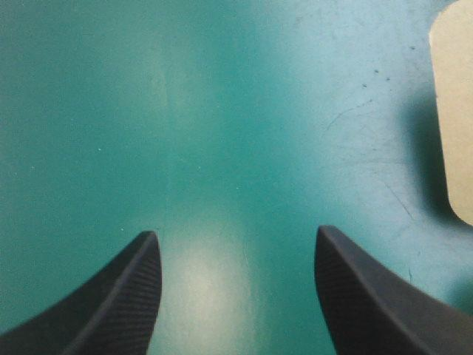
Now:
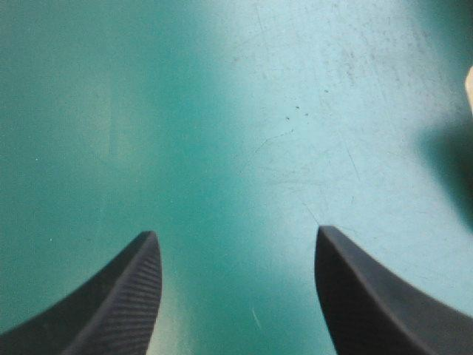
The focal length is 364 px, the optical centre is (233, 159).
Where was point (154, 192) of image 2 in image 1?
[219, 177]
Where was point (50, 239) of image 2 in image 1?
[121, 228]
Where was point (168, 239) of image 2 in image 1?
[237, 227]
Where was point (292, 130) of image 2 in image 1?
[370, 100]
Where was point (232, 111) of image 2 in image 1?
[297, 81]
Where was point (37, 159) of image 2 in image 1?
[99, 146]
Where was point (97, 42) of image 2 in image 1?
[144, 13]
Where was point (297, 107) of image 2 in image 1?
[376, 71]
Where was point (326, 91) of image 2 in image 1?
[412, 48]
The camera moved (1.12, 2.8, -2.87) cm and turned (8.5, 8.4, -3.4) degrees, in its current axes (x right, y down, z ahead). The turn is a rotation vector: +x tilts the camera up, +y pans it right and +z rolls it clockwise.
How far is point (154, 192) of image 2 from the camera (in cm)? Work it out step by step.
Match in image 1: (219, 177)
Lens distortion: small
Without the rotation = (219, 177) rotated by (-8.5, -8.4, 3.4) degrees = (161, 230)
Disparity in y = 230 - 192 = 38 px
Pixels from centre = 230 - 159 = 71 px
Depth = (focal length * move down - pixels from centre * move ahead) / disparity = (364 * 2.8 - 71 * (-2.87)) / 38 = (1019.2 - (-203.77)) / 38 = 1222.97 / 38 = 32.2 cm
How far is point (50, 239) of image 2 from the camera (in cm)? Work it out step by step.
Match in image 1: (121, 228)
Lens distortion: small
Without the rotation = (121, 228) rotated by (-8.5, -8.4, 3.4) degrees = (47, 283)
Disparity in y = 283 - 239 = 44 px
Pixels from centre = 283 - 159 = 124 px
Depth = (focal length * move down - pixels from centre * move ahead) / disparity = (364 * 2.8 - 124 * (-2.87)) / 44 = (1019.2 - (-355.88)) / 44 = 1375.08 / 44 = 31.3 cm
